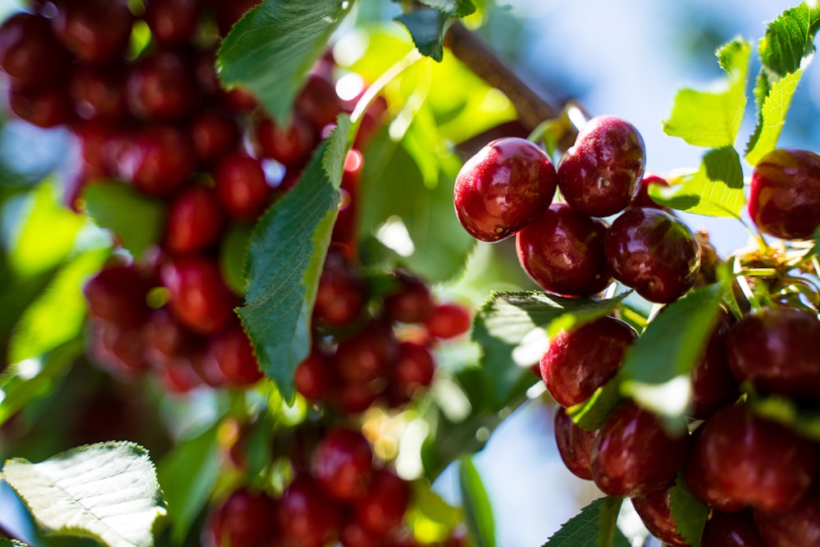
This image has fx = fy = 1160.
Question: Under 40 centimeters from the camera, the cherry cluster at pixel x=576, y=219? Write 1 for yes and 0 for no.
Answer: 1

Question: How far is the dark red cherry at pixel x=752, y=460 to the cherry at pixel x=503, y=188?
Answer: 7.9 centimeters.

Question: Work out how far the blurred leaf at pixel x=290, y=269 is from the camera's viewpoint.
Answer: 27.6 centimeters.

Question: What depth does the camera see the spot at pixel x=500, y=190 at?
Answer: 25.7 centimeters.

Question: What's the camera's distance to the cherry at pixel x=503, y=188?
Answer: 25.7 centimeters.

